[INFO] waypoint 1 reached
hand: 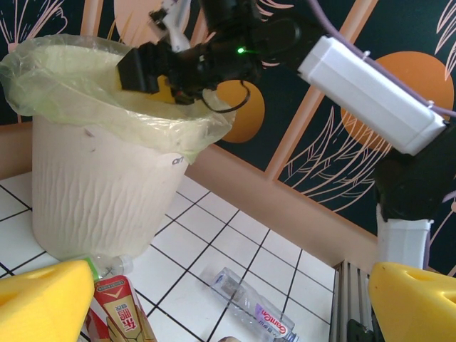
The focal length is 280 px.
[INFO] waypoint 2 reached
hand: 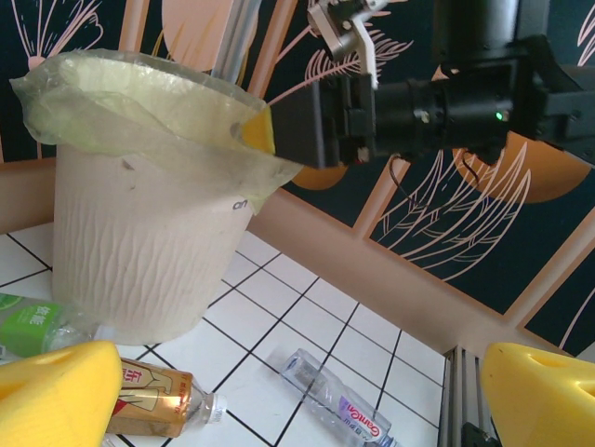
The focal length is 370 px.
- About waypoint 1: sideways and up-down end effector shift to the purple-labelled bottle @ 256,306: Right by 5 centimeters, then down by 35 centimeters.
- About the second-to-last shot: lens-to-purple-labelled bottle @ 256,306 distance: 48 centimeters.
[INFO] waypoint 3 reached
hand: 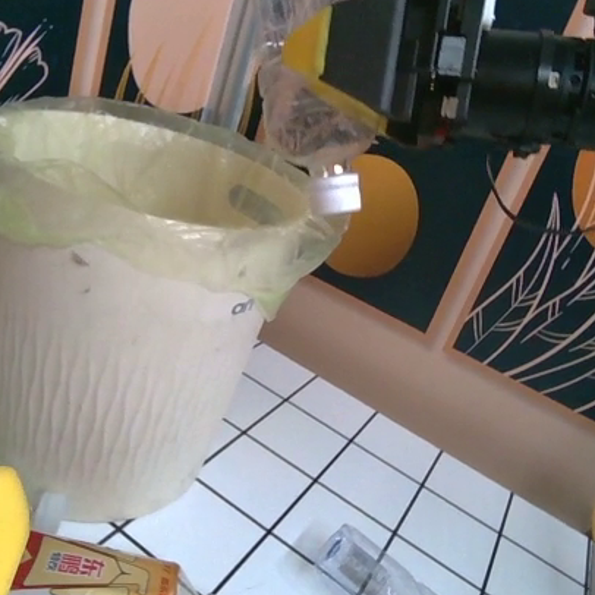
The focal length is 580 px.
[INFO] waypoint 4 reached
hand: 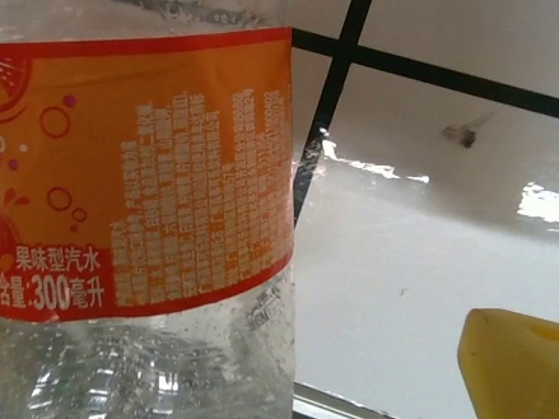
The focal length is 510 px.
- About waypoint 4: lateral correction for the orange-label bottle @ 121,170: Left.
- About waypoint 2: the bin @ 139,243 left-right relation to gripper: Left.
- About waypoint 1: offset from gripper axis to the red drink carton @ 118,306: Left by 15 centimeters, then down by 25 centimeters.
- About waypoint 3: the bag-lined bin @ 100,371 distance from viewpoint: 43 centimeters.
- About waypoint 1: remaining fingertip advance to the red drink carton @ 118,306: 18 centimeters.
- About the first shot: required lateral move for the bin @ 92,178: Left.
